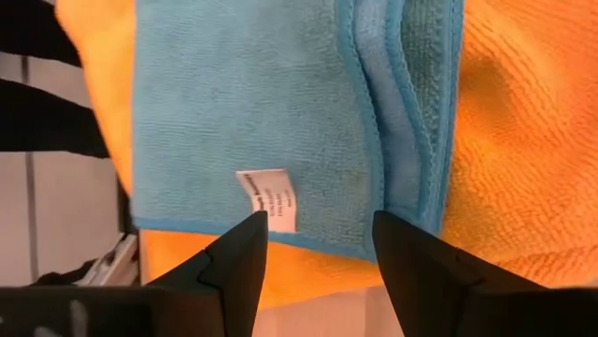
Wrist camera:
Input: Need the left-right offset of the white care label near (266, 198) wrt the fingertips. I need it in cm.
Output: Left 2.3 cm.
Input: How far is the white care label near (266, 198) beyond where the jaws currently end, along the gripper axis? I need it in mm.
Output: 25 mm.
